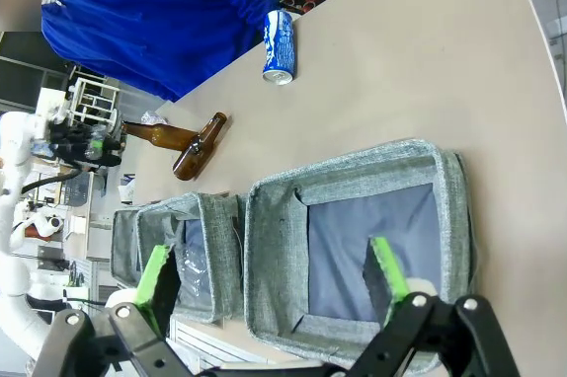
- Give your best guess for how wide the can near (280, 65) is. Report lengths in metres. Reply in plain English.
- Edge to edge, the can near (280, 65) spans 0.047 metres.
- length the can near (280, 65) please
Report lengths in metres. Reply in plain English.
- The estimate for the length of the can near (280, 65) is 0.134 metres.
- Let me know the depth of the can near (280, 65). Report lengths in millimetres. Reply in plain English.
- Along the camera's viewing axis, the can near (280, 65) is 577 millimetres out.
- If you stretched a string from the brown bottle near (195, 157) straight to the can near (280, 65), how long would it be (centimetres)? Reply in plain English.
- The real-world distance between the brown bottle near (195, 157) and the can near (280, 65) is approximately 30.9 centimetres.
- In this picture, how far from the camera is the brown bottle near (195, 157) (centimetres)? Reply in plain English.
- The brown bottle near (195, 157) lies at roughly 77.4 centimetres from the camera.
